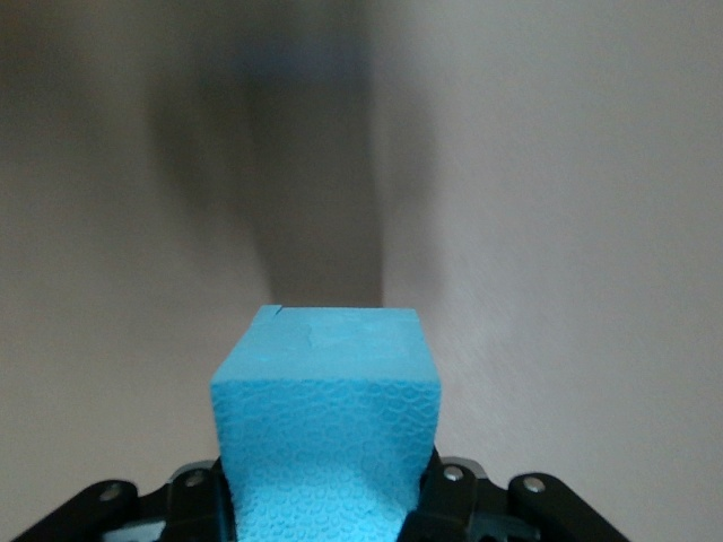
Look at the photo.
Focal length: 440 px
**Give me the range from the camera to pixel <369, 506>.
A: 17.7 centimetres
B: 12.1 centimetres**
B

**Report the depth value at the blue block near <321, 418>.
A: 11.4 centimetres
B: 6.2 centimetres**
A

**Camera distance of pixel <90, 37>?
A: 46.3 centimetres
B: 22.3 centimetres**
B

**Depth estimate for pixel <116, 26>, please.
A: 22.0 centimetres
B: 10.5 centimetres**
A

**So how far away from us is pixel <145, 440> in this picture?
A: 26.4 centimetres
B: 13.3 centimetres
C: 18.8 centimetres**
A

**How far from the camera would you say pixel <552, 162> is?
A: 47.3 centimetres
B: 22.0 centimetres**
B

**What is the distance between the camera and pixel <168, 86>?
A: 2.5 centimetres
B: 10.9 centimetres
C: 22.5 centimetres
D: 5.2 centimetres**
C

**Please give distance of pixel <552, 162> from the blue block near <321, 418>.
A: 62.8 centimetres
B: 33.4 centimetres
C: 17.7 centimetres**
C

